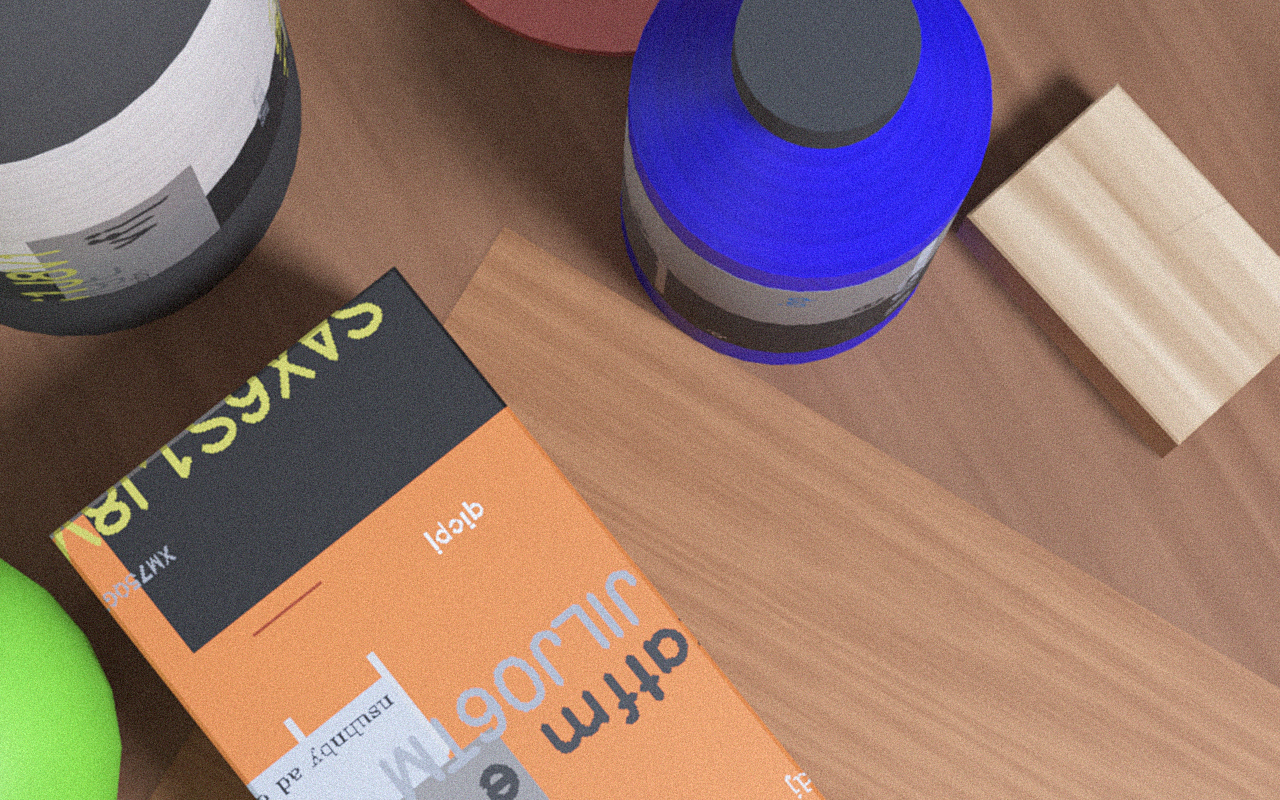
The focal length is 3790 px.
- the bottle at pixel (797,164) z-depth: 62.4 centimetres.
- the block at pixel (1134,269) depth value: 72.0 centimetres.
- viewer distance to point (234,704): 66.1 centimetres.
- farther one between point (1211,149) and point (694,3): Point (1211,149).
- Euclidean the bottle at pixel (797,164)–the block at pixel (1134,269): 11.9 centimetres.
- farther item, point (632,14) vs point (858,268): Point (632,14).
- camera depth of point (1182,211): 72.2 centimetres.
